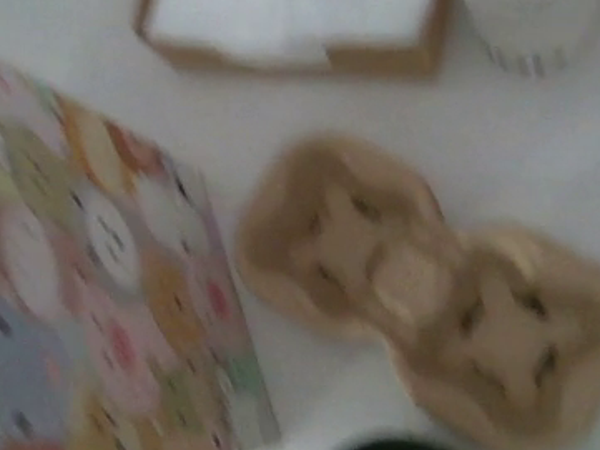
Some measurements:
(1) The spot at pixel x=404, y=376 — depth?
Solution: 326 millimetres
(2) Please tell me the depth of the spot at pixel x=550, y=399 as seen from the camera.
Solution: 317 millimetres
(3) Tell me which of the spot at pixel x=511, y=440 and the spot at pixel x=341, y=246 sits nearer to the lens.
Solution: the spot at pixel x=511, y=440
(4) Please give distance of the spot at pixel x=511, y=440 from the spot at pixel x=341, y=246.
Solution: 145 millimetres
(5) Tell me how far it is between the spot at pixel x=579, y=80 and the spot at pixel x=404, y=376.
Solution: 215 millimetres
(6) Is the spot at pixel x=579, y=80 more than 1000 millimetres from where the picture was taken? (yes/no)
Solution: no
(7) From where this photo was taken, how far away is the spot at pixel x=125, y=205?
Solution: 358 millimetres
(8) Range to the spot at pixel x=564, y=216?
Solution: 391 millimetres
